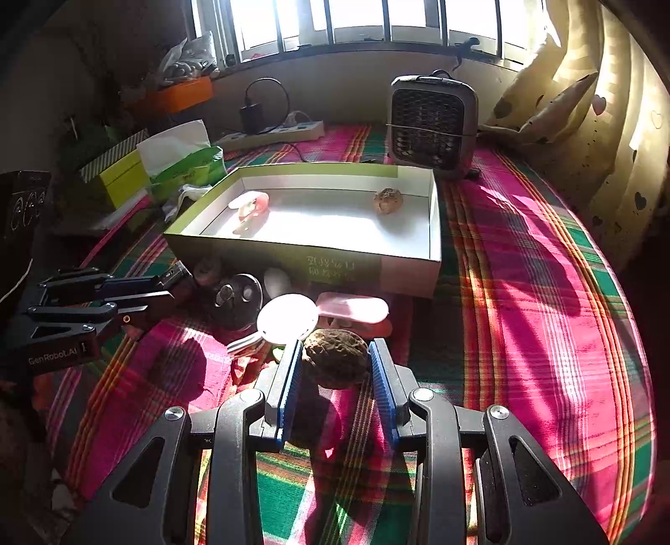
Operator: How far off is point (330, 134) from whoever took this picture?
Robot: Roughly 48.3 centimeters.
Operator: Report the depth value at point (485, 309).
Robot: I'd estimate 16.1 centimeters.
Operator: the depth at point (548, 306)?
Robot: Estimated at 15.3 centimeters.
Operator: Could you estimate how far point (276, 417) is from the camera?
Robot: Somewhere near 7.2 centimeters.
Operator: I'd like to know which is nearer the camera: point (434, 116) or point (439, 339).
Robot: Point (439, 339) is nearer.
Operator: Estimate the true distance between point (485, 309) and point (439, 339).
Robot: I'd say 4.7 centimeters.
